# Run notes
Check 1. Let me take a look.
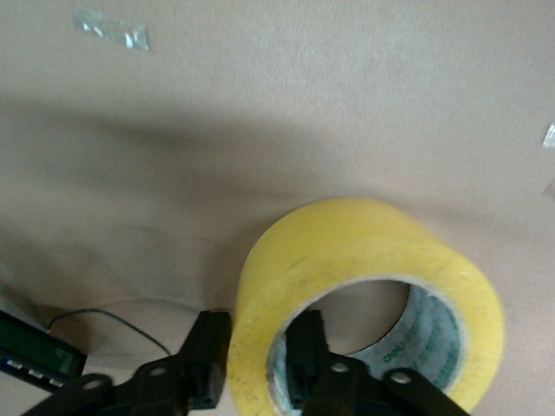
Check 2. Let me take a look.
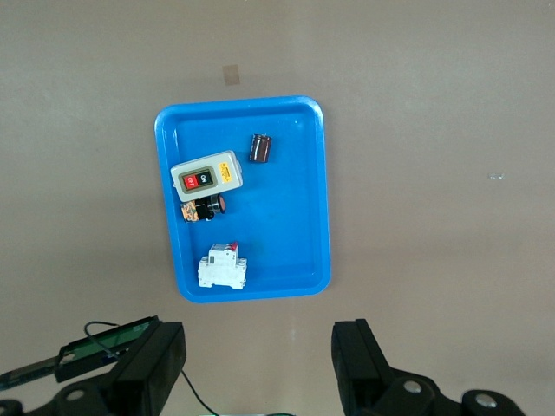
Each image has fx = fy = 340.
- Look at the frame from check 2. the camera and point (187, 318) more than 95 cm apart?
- no
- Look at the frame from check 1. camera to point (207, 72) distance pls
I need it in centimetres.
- approx. 14.1 cm
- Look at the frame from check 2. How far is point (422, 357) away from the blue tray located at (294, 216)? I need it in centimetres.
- approx. 38.0 cm
